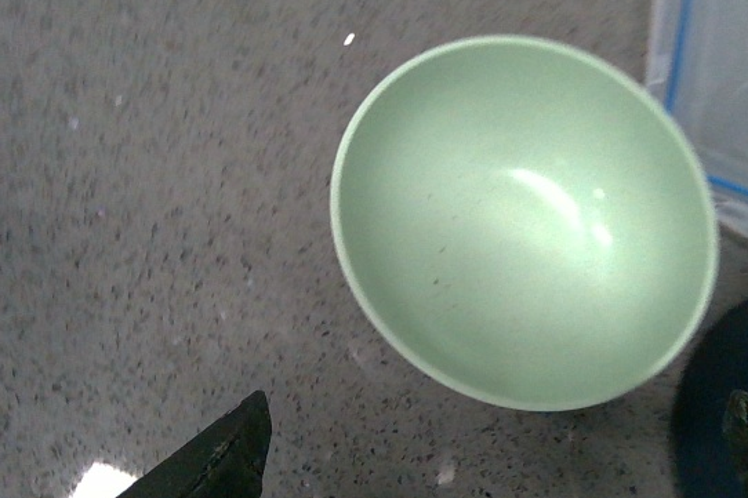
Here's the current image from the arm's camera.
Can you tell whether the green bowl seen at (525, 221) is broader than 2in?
Yes.
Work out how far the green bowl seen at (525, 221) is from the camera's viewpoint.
23.0cm or so.
